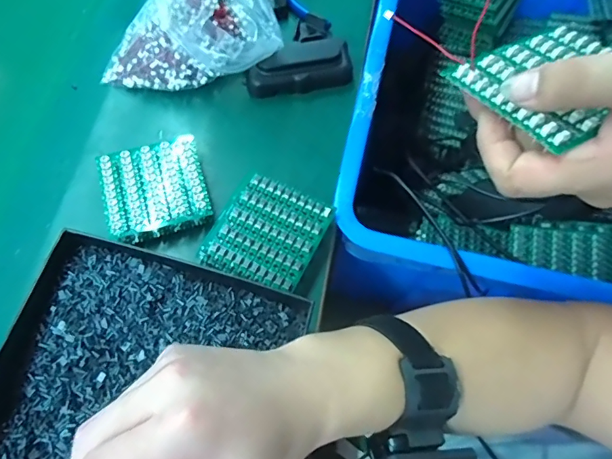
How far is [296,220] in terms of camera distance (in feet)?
1.29

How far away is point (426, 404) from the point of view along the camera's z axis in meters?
0.26

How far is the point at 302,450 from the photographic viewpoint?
222mm

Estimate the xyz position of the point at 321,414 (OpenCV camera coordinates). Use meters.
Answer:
(0.007, 0.093, 0.234)

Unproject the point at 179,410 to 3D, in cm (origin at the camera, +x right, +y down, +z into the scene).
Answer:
(-5.3, 7.6, 19.1)

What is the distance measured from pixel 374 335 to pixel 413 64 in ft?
2.46

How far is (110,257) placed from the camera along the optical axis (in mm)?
319

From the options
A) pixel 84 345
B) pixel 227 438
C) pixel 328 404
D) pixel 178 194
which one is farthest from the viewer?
pixel 178 194

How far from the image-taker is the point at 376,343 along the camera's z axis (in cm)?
27.6

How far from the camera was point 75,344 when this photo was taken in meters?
0.30

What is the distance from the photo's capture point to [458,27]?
2.451ft

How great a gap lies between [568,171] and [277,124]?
12.80 inches

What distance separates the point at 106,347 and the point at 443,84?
65.5cm

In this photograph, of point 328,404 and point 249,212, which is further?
point 249,212

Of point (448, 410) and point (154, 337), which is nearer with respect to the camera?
point (448, 410)

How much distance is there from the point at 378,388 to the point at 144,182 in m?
0.26

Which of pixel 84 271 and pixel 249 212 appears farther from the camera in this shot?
pixel 249 212

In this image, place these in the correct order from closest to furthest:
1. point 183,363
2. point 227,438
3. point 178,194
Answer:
point 227,438 < point 183,363 < point 178,194

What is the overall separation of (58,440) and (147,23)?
383 mm

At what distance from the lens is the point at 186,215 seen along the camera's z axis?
15.31 inches

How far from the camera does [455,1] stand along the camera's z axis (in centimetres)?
71.0

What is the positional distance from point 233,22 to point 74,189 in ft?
0.75

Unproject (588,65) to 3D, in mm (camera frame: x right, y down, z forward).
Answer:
(125, -73, 219)
